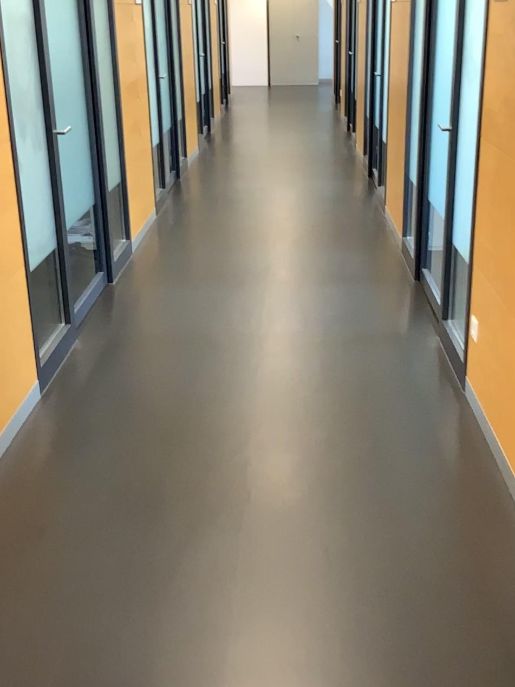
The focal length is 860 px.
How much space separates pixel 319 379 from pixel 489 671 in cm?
178

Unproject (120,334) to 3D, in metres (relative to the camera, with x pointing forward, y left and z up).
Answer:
(4.34, 0.68, 0.05)

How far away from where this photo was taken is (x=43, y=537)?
2.74 metres

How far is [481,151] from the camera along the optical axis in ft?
10.6

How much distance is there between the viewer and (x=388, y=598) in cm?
243

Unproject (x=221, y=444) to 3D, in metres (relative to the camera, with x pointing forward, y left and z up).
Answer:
(3.26, 0.13, -0.37)

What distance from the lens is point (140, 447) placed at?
3254 millimetres

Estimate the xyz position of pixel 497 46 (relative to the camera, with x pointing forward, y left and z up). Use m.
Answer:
(2.98, -0.86, 1.06)

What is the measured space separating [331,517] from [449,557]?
0.40m

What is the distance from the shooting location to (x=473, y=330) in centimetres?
334

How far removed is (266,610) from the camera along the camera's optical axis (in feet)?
7.87

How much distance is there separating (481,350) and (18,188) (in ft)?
6.15

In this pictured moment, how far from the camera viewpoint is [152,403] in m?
3.60

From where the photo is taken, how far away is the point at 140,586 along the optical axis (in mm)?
2512

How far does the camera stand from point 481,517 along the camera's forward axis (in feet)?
9.06
